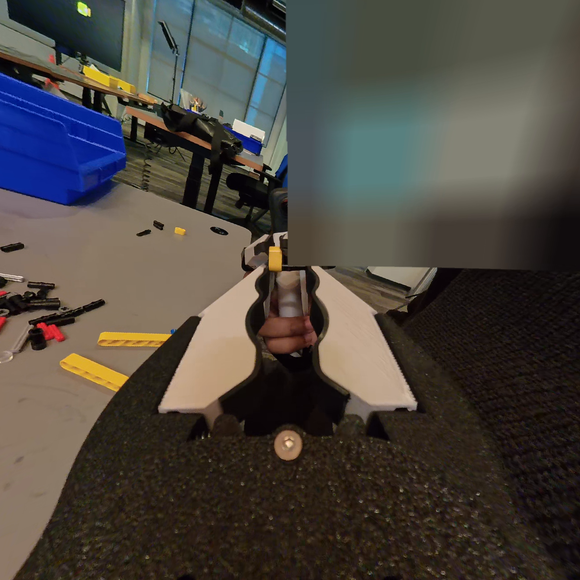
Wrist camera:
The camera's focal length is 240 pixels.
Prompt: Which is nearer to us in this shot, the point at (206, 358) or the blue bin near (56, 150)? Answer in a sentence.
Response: Between the point at (206, 358) and the blue bin near (56, 150), the one that comes first in depth is the point at (206, 358).

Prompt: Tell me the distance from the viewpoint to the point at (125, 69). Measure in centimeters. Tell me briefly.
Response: The point at (125, 69) is at a depth of 497.3cm.

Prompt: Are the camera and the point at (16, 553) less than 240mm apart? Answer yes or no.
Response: yes

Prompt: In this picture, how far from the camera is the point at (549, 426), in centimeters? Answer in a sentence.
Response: In this image, the depth of the point at (549, 426) is roughly 11.6cm.

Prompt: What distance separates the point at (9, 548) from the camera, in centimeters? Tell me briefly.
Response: From the lens, the point at (9, 548) is about 9.9cm away.

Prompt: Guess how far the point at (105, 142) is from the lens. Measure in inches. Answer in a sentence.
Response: The estimated depth of the point at (105, 142) from the camera is 17.7in.

